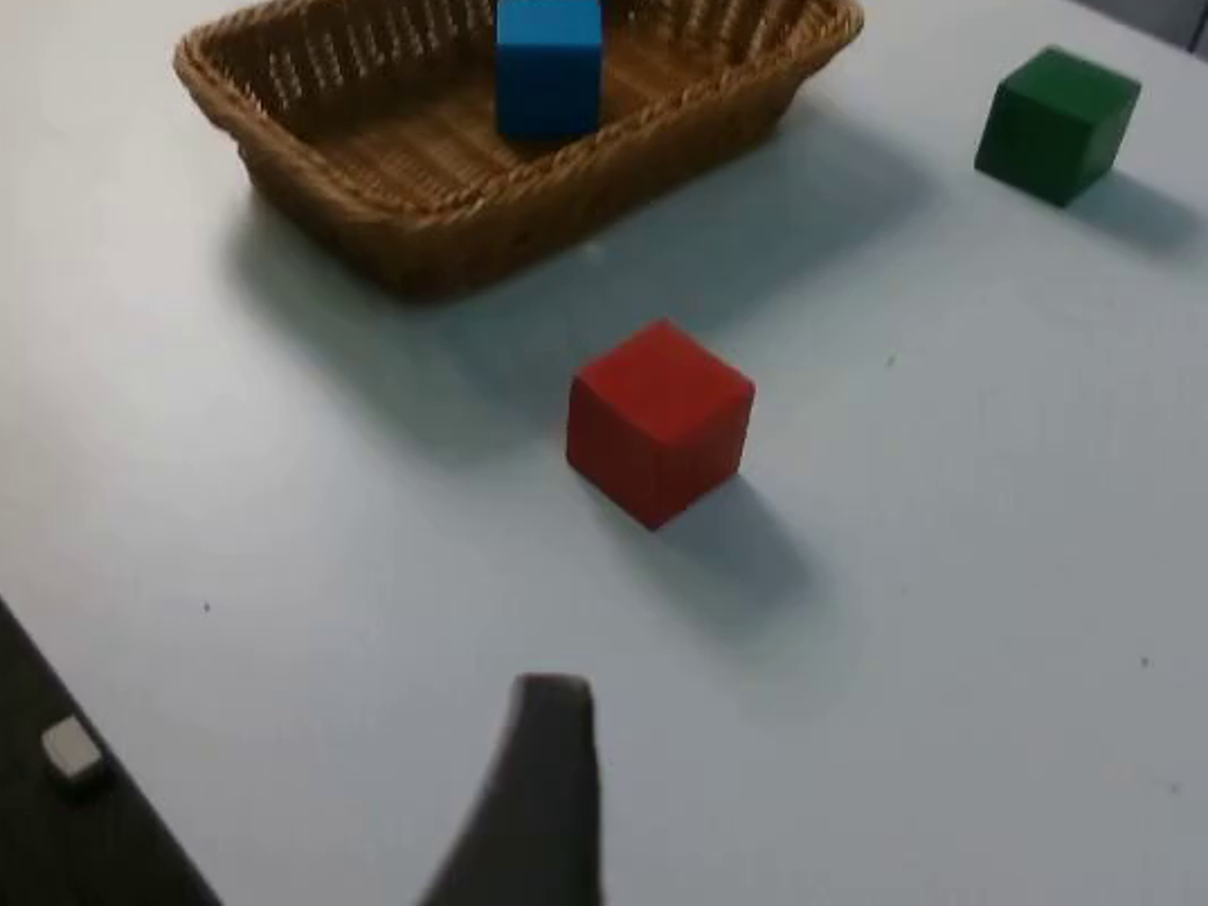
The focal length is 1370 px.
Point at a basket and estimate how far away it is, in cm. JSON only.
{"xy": [349, 84], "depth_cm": 69.8}
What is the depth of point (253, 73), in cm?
66.2
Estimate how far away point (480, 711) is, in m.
0.46
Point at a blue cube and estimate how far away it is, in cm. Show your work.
Location: (550, 30)
Edges: (496, 66), (601, 66)
Span in the image = 601 - 496 = 105 px
Physical span: about 5.0 cm
Distance = focal length * physical span / span in the image = 1370 * 5.0 / 105 = 65.2 cm
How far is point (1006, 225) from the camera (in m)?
0.66
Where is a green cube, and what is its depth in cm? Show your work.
Location: (1060, 113)
Edges: (1028, 189), (1083, 61)
Span in the image = sqrt((1083 - 1028)^2 + (189 - 61)^2) = 139 px
Physical span: about 6.5 cm
Distance = focal length * physical span / span in the image = 1370 * 6.5 / 139 = 64.1 cm
